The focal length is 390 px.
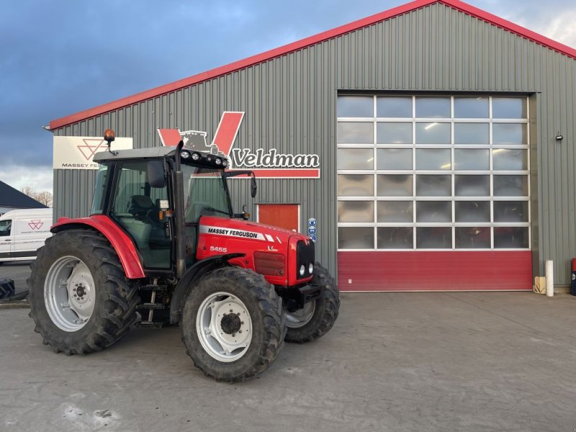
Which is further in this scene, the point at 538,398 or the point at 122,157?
the point at 122,157

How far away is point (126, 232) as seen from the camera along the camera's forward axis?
478 cm

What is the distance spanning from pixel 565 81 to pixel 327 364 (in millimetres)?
9623

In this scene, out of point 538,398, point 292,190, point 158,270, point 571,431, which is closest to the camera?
point 571,431

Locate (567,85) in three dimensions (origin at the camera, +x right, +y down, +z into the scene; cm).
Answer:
(686, -321, 970)

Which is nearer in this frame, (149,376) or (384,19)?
(149,376)

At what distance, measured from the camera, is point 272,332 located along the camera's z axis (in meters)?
3.69

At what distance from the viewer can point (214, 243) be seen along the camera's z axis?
14.9ft

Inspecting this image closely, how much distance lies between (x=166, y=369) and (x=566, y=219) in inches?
382

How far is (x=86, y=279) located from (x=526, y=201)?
989 cm

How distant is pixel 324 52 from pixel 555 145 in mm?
6049

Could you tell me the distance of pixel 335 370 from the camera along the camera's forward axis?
14.3 ft

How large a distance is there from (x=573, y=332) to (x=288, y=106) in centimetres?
702

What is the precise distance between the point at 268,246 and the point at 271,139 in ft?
17.7

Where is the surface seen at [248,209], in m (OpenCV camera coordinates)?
(-0.93, -0.14, 9.22)

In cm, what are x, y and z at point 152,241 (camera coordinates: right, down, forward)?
(-160, 30, 464)

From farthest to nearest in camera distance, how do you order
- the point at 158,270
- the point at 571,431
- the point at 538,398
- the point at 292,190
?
the point at 292,190 → the point at 158,270 → the point at 538,398 → the point at 571,431

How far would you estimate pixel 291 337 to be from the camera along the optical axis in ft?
17.1

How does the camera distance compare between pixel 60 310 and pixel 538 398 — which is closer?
pixel 538 398

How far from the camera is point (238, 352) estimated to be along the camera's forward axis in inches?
161

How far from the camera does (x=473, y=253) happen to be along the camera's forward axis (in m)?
9.59

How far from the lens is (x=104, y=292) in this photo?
173 inches

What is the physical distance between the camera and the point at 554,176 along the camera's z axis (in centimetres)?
957
